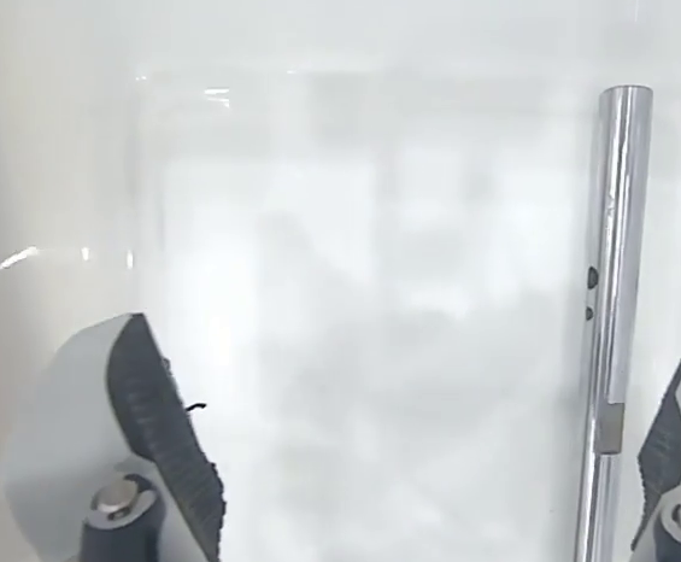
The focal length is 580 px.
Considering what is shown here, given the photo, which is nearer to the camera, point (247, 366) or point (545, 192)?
point (545, 192)

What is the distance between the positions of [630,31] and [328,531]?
0.567 feet

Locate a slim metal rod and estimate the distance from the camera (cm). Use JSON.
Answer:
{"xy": [610, 349], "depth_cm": 16.2}

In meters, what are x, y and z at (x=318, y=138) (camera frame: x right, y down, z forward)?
(-0.006, -0.041, 0.177)

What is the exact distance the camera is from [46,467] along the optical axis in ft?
0.285

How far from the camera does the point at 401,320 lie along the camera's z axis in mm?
175

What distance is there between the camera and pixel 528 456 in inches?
6.70

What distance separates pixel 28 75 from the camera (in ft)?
0.540

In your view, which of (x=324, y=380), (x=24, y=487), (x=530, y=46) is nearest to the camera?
(x=24, y=487)

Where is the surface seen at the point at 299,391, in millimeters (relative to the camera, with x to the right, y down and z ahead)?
(-13, 35, 183)

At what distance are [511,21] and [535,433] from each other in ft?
0.387

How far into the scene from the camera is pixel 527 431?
0.170 m

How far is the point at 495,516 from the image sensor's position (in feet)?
0.568

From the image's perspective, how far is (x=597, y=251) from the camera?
0.533 feet

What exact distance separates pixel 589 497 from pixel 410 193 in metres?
0.109

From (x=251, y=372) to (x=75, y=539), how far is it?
10.1 centimetres

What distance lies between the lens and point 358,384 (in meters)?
0.179

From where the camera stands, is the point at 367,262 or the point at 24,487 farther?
the point at 367,262
